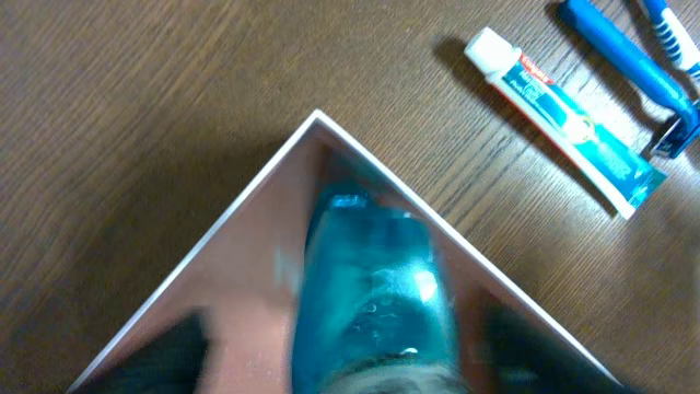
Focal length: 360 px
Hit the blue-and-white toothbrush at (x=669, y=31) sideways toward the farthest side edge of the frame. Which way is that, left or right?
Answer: left
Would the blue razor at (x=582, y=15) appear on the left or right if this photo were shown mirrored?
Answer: left
